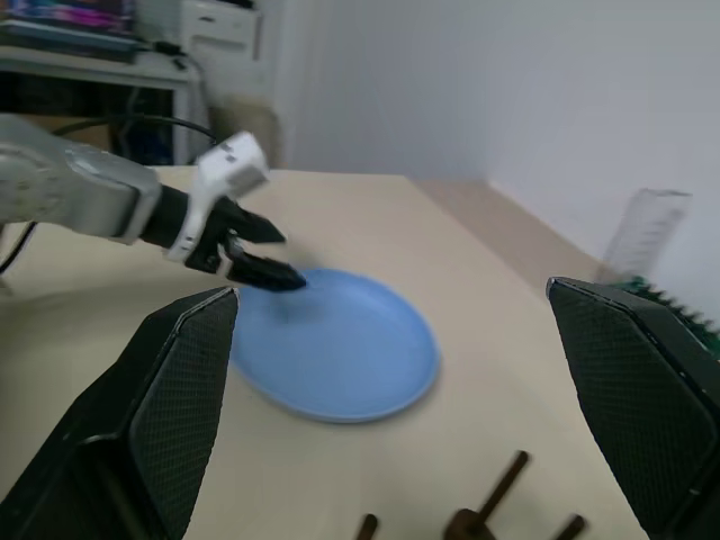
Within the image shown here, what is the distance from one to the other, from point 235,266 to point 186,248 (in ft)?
0.14

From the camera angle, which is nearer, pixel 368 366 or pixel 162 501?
pixel 162 501

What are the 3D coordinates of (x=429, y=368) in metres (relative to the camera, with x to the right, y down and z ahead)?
(0.066, 0.087, 0.392)

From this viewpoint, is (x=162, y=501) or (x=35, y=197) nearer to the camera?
(x=162, y=501)

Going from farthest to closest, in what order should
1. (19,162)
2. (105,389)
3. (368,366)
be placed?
(368,366), (19,162), (105,389)

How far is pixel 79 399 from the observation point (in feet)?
0.20

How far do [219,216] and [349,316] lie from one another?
16.3cm

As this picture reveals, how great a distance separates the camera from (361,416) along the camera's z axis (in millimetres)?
336

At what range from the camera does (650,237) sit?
2.008 feet

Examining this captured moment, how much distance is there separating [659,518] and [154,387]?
0.08m

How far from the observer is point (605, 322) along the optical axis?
3.12 inches

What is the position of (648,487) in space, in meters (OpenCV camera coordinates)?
(0.046, 0.034, 0.069)

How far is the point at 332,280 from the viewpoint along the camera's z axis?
1.520 ft

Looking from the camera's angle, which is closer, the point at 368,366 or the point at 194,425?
the point at 194,425

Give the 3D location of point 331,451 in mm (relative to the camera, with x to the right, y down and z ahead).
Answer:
(-16, 131, 321)

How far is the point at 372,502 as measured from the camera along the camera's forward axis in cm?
29.6

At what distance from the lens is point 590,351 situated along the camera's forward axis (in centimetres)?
8.5

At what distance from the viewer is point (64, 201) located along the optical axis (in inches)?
11.71

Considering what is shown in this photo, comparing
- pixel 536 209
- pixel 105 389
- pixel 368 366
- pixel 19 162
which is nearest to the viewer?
pixel 105 389

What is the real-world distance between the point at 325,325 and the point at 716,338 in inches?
19.30

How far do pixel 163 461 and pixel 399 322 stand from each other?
388mm

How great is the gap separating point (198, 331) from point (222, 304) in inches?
0.57

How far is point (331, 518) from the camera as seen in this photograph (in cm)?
28.3
